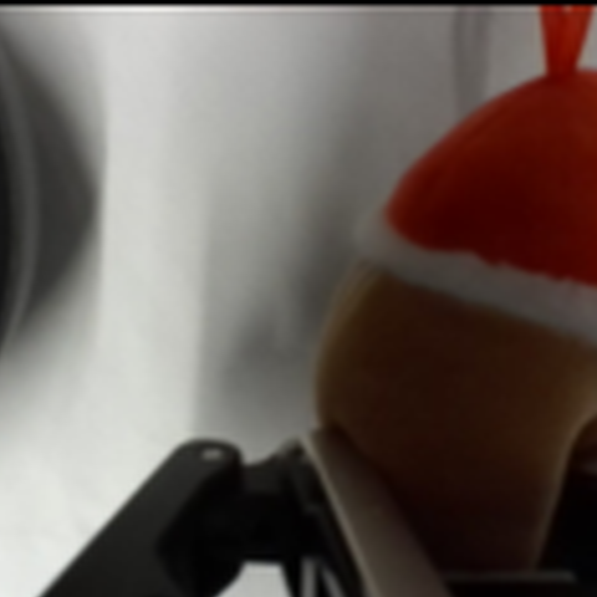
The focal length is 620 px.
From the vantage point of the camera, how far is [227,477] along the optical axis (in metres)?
0.110

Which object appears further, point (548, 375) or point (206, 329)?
point (206, 329)

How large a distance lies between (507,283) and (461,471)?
0.114 ft

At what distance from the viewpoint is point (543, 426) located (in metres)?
0.108

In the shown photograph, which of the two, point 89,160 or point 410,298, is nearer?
point 410,298

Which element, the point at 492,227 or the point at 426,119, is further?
the point at 426,119

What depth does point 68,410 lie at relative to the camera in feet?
0.680

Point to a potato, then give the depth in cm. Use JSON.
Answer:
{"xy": [477, 395], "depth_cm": 11.0}

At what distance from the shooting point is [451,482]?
110 millimetres

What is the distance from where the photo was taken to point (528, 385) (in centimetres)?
10.9

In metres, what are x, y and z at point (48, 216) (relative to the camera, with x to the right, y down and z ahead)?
(-0.079, -0.026, 0.192)

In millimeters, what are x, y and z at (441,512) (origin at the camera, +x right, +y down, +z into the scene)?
(26, 39, 110)

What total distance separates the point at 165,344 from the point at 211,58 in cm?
8.9

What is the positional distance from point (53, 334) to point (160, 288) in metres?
0.040

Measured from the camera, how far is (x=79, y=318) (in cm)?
20.0

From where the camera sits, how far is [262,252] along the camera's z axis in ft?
0.643

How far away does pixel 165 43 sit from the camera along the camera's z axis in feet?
0.596

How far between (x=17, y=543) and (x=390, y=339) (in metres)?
0.178
